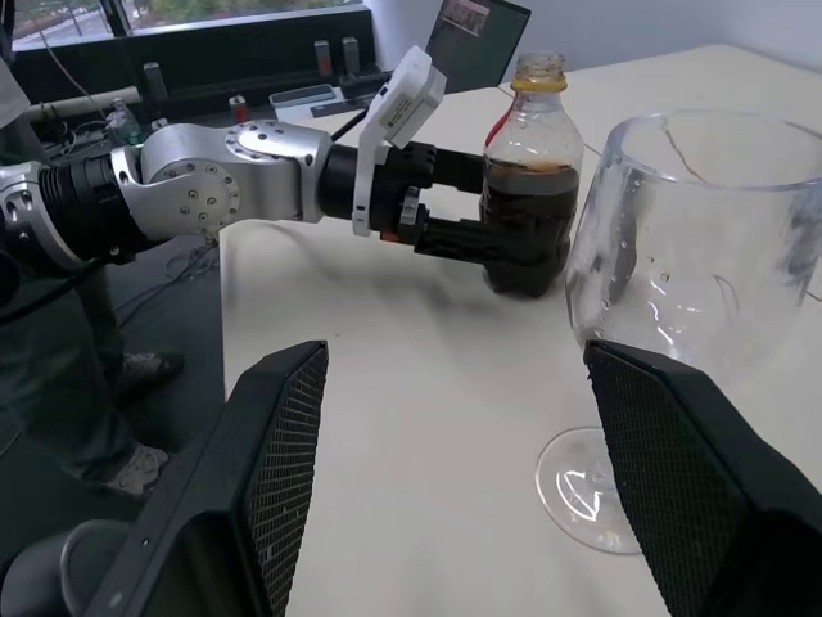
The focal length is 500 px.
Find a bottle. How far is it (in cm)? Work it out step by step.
Pixel: (534, 148)
Edges: (514, 293), (548, 53)
Size in the image = sqrt((548 - 514)^2 + (293 - 53)^2) = 242 px
Physical size: about 15.3 cm
Depth = focal length * physical size / size in the image = 500 * 15.3 / 242 = 31.6 cm
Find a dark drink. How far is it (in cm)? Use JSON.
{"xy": [529, 199], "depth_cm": 31.0}
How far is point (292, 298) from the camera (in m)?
0.37
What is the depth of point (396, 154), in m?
0.31
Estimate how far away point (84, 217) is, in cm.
30.2
